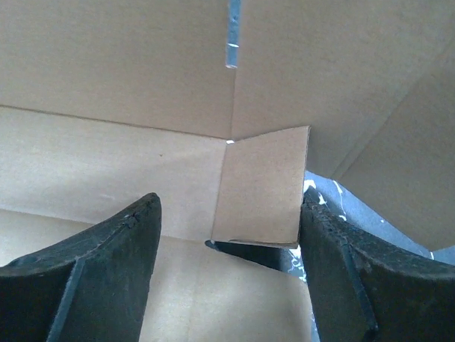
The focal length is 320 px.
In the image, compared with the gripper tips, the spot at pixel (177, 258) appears lower.
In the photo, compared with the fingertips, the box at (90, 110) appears higher.
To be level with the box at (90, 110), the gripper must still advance 0.060 m.
